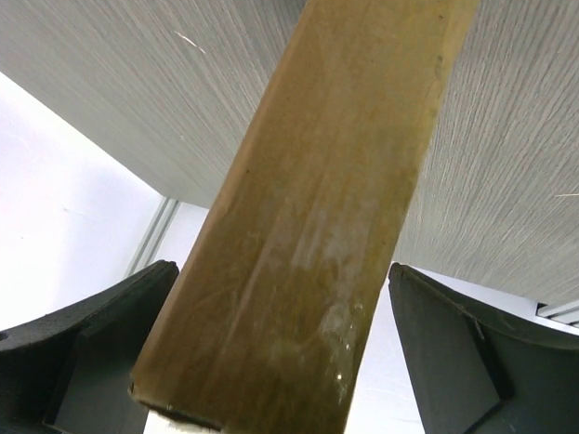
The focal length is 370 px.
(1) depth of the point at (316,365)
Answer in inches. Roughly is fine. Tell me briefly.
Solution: In this image, the depth of the point at (316,365) is roughly 3 inches.
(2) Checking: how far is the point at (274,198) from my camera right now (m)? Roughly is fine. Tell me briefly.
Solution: The estimated depth of the point at (274,198) from the camera is 0.09 metres.
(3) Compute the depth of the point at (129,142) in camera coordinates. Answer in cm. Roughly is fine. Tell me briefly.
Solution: From the viewpoint of this photo, the point at (129,142) is 51 centimetres away.
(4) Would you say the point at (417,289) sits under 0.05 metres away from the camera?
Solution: No.
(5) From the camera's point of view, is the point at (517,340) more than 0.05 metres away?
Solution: Yes.
